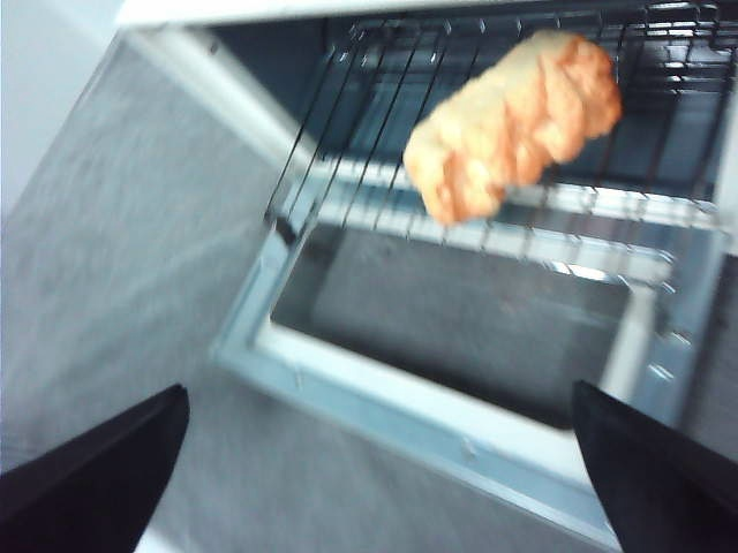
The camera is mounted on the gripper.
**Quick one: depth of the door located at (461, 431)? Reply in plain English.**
0.285 metres or so.

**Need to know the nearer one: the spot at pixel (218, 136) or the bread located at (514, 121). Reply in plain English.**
The bread located at (514, 121) is nearer.

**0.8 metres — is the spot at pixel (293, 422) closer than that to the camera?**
Yes.

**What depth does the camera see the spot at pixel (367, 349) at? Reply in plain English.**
0.375 metres.

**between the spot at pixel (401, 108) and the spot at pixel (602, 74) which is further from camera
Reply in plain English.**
The spot at pixel (401, 108) sits farther back.

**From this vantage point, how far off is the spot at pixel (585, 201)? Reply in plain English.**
It's roughly 0.294 metres from the lens.

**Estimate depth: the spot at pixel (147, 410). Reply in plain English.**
Its depth is about 0.105 metres.

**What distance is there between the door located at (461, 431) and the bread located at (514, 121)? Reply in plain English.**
Around 0.164 metres, point to point.

